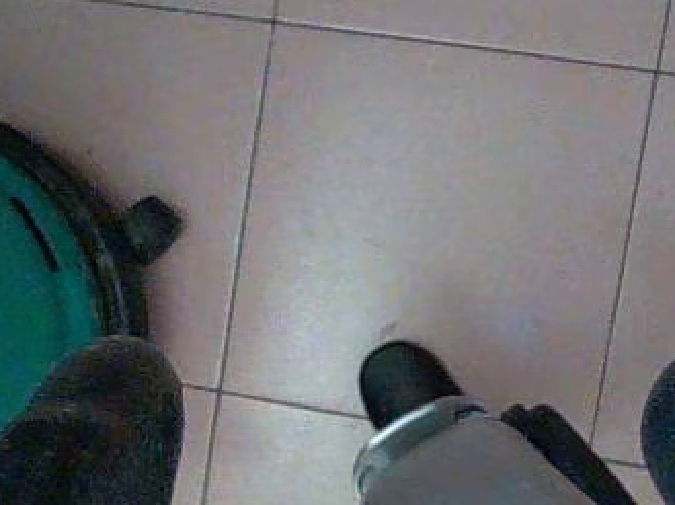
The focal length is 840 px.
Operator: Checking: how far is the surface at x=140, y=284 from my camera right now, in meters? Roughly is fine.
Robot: 0.64 meters
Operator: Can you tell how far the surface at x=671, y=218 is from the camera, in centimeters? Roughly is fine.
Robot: 61 centimeters
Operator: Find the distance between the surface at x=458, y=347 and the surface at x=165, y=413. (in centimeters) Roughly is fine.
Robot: 55 centimeters
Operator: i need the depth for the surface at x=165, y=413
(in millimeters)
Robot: 93 millimeters
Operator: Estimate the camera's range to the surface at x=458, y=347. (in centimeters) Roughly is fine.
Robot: 63 centimeters
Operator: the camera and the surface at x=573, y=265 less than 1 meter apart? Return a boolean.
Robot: true
